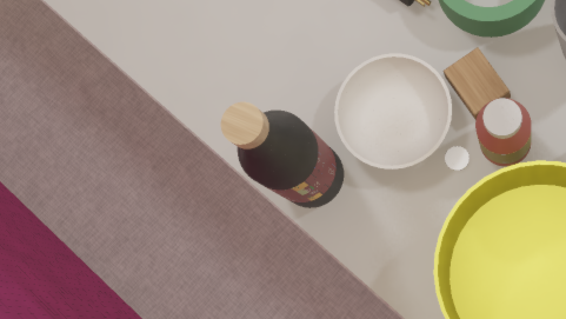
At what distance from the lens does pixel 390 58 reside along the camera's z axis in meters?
0.892

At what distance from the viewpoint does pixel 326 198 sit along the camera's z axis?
895 millimetres

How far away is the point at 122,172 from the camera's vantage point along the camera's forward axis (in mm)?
1740

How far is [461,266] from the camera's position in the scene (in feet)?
2.861

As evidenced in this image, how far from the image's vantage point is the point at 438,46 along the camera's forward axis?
3.000 feet

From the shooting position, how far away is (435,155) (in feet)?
2.946

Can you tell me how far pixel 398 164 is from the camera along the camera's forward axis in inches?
34.71
